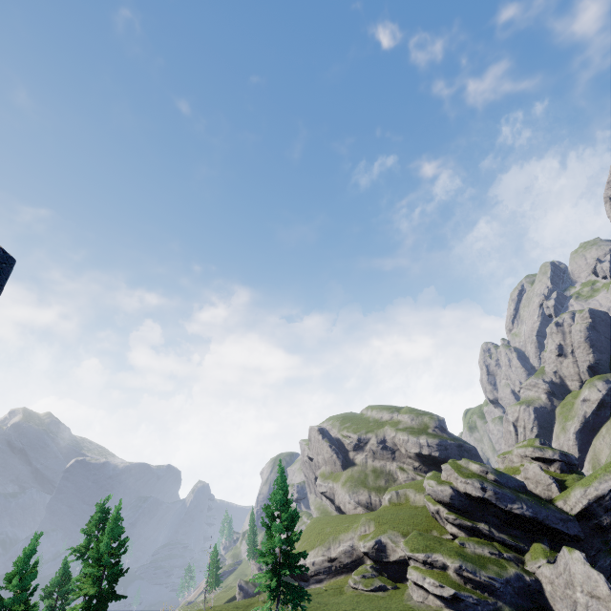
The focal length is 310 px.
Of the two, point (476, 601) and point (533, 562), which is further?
point (533, 562)

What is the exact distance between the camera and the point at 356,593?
41.9 m

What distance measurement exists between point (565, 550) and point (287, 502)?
3448 cm

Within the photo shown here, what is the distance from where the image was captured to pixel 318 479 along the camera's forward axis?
261 ft

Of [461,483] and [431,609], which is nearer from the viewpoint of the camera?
[431,609]

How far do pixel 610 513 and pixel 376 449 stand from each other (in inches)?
1676

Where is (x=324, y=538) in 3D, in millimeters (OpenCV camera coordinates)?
(3277, 41092, 53781)

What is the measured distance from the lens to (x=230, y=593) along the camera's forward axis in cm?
7338

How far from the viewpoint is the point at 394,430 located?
75.7 metres

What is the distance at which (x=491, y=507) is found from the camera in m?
43.4

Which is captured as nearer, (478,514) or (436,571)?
(436,571)

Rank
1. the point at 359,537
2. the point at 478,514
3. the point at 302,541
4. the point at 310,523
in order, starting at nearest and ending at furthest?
the point at 478,514 < the point at 359,537 < the point at 302,541 < the point at 310,523

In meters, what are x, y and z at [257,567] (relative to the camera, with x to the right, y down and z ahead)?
(-11.95, 64.98, 75.75)

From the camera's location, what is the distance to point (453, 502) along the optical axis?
45.2 meters

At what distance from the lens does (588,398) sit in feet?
236

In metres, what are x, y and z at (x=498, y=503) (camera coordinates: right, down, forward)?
(26.64, 27.30, 42.09)

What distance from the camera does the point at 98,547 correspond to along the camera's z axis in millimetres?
29922

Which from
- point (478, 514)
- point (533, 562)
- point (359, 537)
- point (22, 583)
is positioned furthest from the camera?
point (359, 537)

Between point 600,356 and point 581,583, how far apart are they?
6777 centimetres

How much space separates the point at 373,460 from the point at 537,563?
1524 inches

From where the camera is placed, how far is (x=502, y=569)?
37688 mm

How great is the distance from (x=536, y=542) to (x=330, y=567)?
30305 millimetres

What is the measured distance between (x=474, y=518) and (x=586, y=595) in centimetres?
1282
